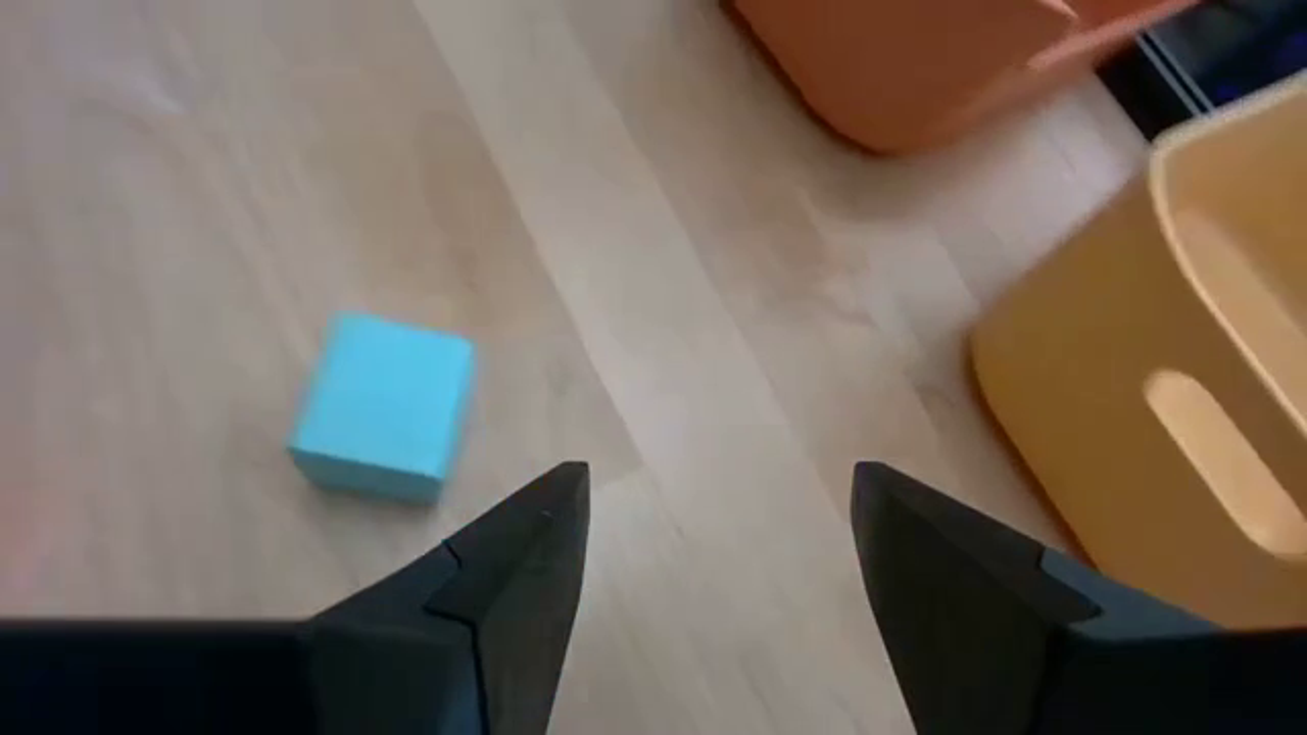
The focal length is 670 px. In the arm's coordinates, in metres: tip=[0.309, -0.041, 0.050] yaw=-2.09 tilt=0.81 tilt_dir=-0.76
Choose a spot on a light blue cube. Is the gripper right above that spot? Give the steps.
Light blue cube: at (374, 439)
Spot straight below the gripper: (638, 546)
Error right in the picture ≈ -0.060 m
Error up in the picture ≈ 0.012 m
Picture right, in the arm's axes = (cos(yaw), sin(yaw)) = (cos(-2.09), sin(-2.09)) = (-0.496, -0.868)
Picture up, in the arm's axes = (-sin(yaw), cos(yaw)) = (0.868, -0.496)
Move = error right · picture right + error up · picture up = -0.060 · (-0.496, -0.868) + 0.012 · (0.868, -0.496) = (0.040, 0.046) m
Goal = tip + move = (0.309, -0.041) + (0.040, 0.046) = (0.349, 0.005) m
Length of the move = √(0.040² + 0.046²) = 0.061 m
Lined up (within 0.02 m)? 0.061 ≥ 0.02, so no
